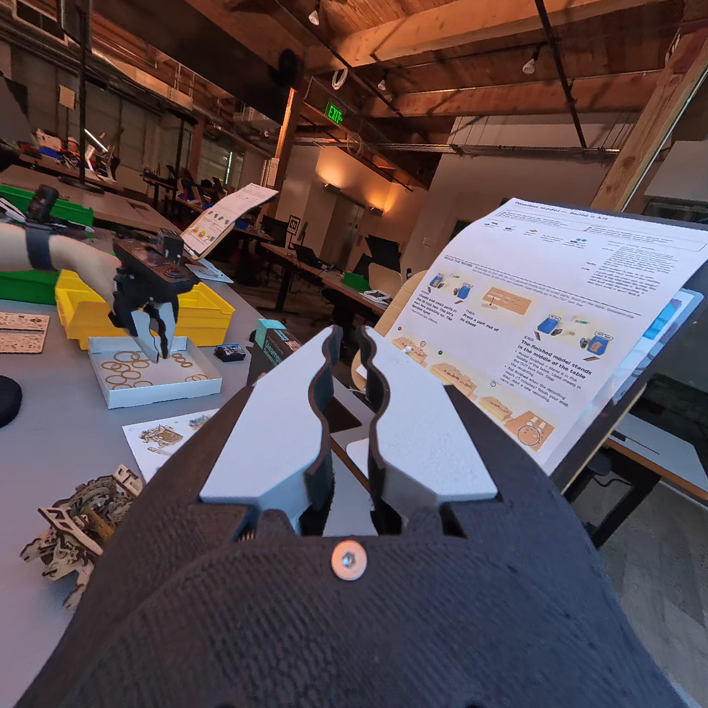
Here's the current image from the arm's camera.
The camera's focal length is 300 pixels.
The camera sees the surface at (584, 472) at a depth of 112 cm.
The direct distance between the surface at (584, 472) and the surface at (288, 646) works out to 145 cm.
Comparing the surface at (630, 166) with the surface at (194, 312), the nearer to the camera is the surface at (194, 312).
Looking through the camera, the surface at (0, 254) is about 38 cm away.
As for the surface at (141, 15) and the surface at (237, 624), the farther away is the surface at (141, 15).
